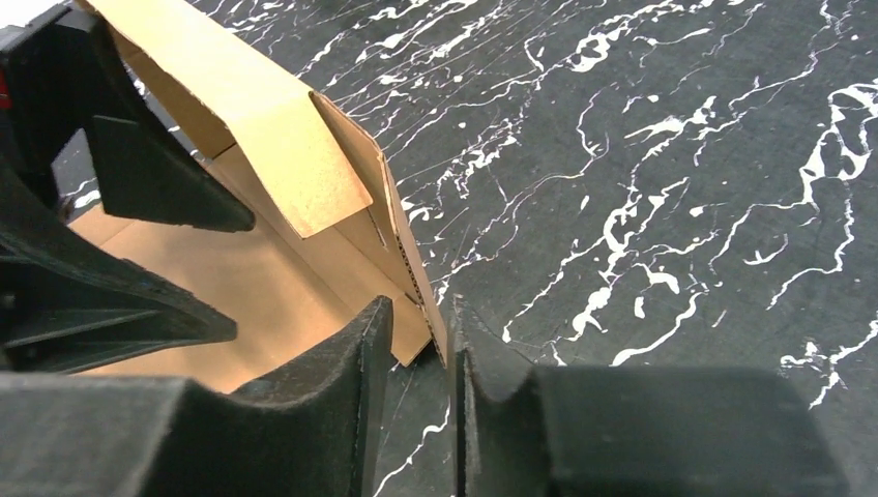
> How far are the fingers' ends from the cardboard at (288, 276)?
It measures 14.7 centimeters.
